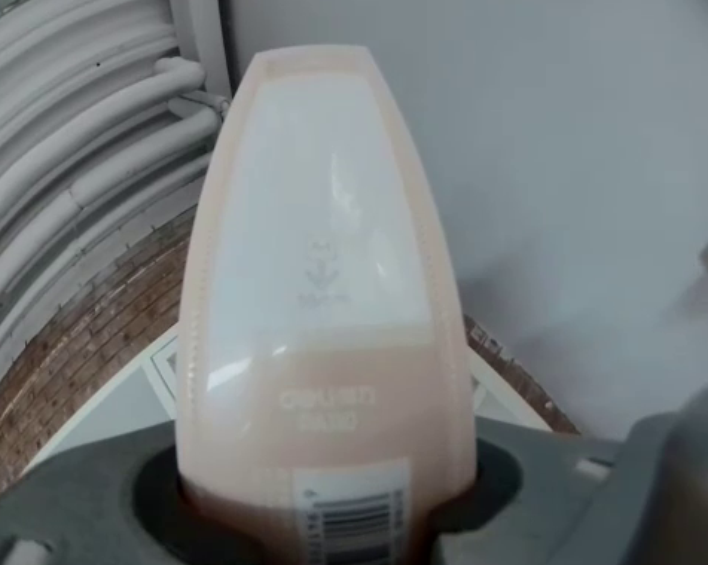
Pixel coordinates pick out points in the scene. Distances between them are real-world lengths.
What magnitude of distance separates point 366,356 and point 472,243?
0.563 m

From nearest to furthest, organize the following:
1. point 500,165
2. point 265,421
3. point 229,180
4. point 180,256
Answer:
1. point 265,421
2. point 229,180
3. point 500,165
4. point 180,256

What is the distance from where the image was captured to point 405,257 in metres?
0.085

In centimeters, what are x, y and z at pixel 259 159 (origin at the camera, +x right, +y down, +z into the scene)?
(-4.3, -5.8, 9.3)

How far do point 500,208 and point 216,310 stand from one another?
54.2 cm

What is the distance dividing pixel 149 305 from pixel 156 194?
37.3 centimetres

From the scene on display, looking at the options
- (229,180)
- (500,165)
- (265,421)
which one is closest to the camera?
(265,421)

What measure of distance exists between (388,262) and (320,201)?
0.037 m

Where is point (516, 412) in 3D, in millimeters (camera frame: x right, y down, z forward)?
(228, 173, 246)

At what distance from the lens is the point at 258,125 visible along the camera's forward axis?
100 mm

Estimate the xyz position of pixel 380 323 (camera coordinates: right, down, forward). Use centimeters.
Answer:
(0.9, 1.4, 7.4)

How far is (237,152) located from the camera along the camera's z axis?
0.094 metres

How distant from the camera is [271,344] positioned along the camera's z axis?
0.220ft

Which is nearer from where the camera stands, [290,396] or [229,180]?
[290,396]

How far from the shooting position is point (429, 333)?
7.6cm

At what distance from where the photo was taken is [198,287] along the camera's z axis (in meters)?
0.070

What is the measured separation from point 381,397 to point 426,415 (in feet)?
0.054

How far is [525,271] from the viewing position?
18.50 inches

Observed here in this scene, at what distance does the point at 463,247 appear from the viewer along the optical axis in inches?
22.07

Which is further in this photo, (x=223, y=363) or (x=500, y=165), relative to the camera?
(x=500, y=165)

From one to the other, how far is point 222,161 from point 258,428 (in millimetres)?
115

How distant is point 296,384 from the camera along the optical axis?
0.208ft
